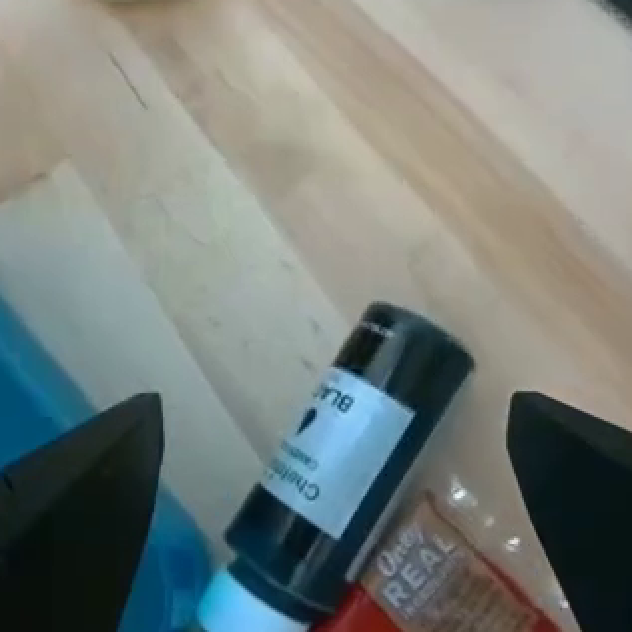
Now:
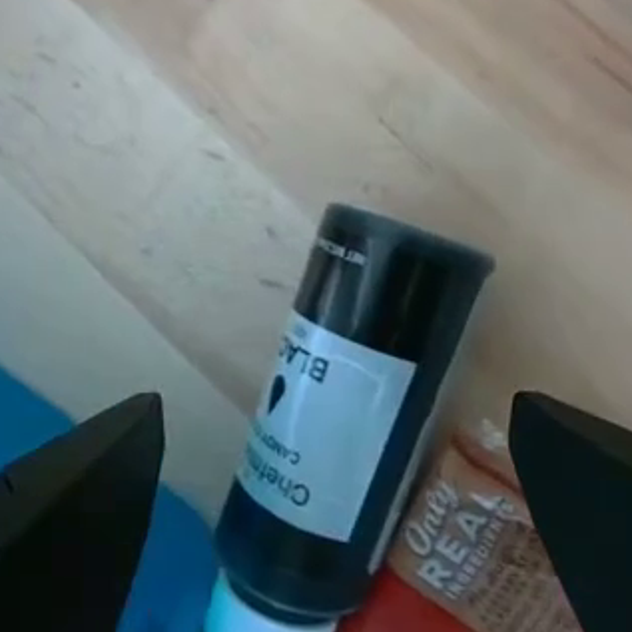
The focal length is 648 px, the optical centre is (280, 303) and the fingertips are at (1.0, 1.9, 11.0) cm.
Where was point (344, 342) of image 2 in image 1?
[366, 387]
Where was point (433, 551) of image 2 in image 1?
[397, 574]
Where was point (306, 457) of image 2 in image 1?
[322, 465]
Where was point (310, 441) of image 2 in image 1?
[327, 453]
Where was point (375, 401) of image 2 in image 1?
[382, 432]
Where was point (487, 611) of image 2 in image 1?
out of view
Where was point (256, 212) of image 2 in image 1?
[307, 310]
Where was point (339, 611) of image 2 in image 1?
[321, 605]
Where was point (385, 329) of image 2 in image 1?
[397, 384]
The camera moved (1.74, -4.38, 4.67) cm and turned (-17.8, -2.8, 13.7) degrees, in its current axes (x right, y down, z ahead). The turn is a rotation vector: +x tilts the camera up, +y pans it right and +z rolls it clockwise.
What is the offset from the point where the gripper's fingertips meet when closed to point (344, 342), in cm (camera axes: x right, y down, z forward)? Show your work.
Same point in image 1: (366, 387)
Lens distortion: small
Corrected for the turn = (366, 387) rotated by (17.8, 2.8, -13.7) degrees = (393, 158)
Shift in y = 158 - 342 = -184 px
Pixels from centre = 158 - 303 = -145 px
Depth = (focal length * move down - pixels from centre * move ahead) / shift = (648 * (-4.38) - (-145) * 4.67) / (-184) = (-2838.24 - (-677.15)) / (-184) = -2161.09 / (-184) = 11.7 cm
Right of the camera = (x - centre x) * depth / focal length = (344 - 280) * 11.7 / 648 = 1.2 cm
Down from the camera = (y - centre y) * depth / focal length = (342 - 303) * 11.7 / 648 = 0.7 cm
From the fingertips = (right, down, depth) - fingertips = (1.2, 0.7, 11.7) - (1.0, 1.9, 11.0) = (0.2, -1.2, 0.7) cm
Between the fingers? maybe
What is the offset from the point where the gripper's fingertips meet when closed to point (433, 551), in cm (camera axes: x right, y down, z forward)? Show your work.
Same point in image 1: (397, 574)
Lens distortion: small
Corrected for the turn = (397, 574) rotated by (17.8, 2.8, -13.7) degrees = (455, 326)
Shift in y = 326 - 551 = -225 px
Pixels from centre = 326 - 303 = 23 px
Depth = (focal length * move down - pixels from centre * move ahead) / shift = (648 * (-4.38) - 23 * 4.67) / (-225) = (-2838.24 - 107.41) / (-225) = -2945.65 / (-225) = 13.1 cm
Right of the camera = (x - centre x) * depth / focal length = (433 - 280) * 13.1 / 648 = 3.1 cm
Down from the camera = (y - centre y) * depth / focal length = (551 - 303) * 13.1 / 648 = 5.0 cm
From the fingertips = (right, down, depth) - fingertips = (3.1, 5.0, 13.1) - (1.0, 1.9, 11.0) = (2.1, 3.1, 2.1) cm
Between the fingers? no
